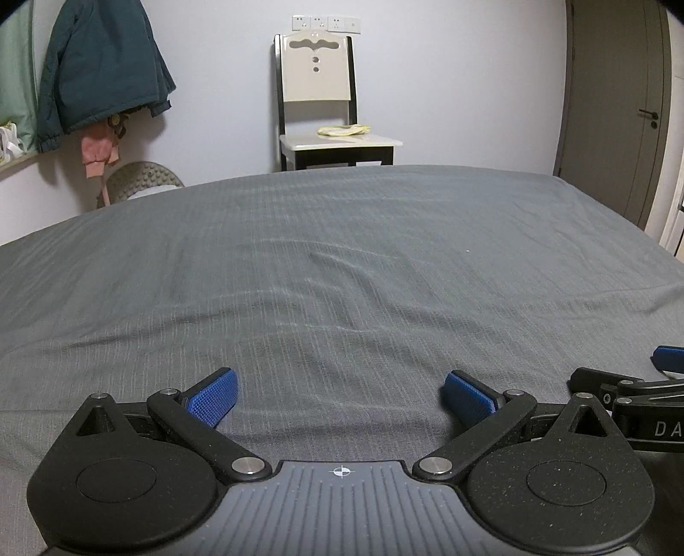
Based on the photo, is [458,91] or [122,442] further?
[458,91]

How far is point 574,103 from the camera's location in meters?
1.61

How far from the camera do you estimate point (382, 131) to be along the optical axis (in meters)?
1.54

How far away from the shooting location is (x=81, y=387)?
0.484 ft

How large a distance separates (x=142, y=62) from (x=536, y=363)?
1.34 metres

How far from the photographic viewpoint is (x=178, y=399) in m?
0.10

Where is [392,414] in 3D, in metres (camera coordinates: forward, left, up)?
(0.147, -0.026, -0.055)

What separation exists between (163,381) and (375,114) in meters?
1.69

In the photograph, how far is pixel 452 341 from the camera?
0.19 metres

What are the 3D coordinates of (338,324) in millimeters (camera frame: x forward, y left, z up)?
(197, 0, -15)

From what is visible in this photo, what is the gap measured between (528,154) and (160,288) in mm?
2535

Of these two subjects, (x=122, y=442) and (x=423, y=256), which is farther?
(x=423, y=256)

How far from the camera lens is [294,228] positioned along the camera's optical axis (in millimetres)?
305

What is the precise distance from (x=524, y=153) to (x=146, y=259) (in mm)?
2486

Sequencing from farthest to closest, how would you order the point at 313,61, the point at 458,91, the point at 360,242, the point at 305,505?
the point at 458,91 > the point at 313,61 > the point at 360,242 > the point at 305,505

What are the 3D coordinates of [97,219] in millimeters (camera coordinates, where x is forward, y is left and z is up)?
(350, 339, 115)

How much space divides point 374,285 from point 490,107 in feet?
6.82

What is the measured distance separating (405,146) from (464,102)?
19.91 inches

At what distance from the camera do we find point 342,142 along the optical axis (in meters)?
1.13

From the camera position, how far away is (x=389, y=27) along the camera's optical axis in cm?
119.7

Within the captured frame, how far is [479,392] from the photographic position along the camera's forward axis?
11.3cm

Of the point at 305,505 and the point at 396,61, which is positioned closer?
the point at 305,505

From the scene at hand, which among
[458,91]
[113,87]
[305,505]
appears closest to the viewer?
[305,505]
